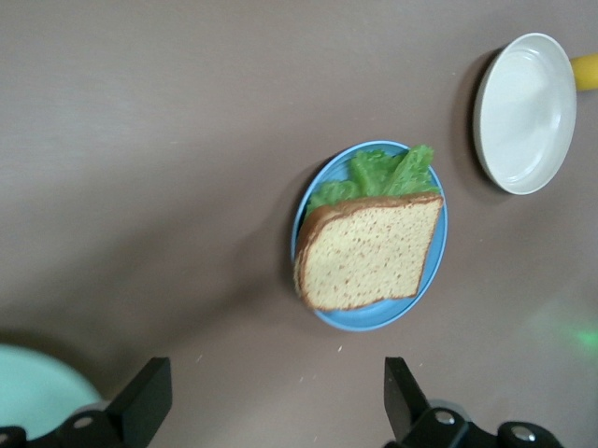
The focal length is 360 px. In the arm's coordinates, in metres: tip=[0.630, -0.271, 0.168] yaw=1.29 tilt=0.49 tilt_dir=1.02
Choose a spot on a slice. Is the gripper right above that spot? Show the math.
Slice: pixel (362, 247)
Where the gripper would land: (198, 262)
Gap right in the picture ≈ 0.139 m
Gap up in the picture ≈ 0.006 m
Picture right, in the arm's axes = (cos(yaw), sin(yaw)) = (cos(1.29), sin(1.29)) = (0.277, 0.961)
Picture up, in the arm's axes = (-sin(yaw), cos(yaw)) = (-0.961, 0.277)
Move = gap right * picture right + gap up * picture up = 0.139 * (0.277, 0.961) + 0.006 * (-0.961, 0.277) = (0.033, 0.135) m
New position = tip + move = (0.630, -0.271) + (0.033, 0.135) = (0.663, -0.136) m
Length of the move = sqrt(0.033^2 + 0.135^2) = 0.139 m
Lined up (within 0.02 m)? 0.139 >= 0.02, so no
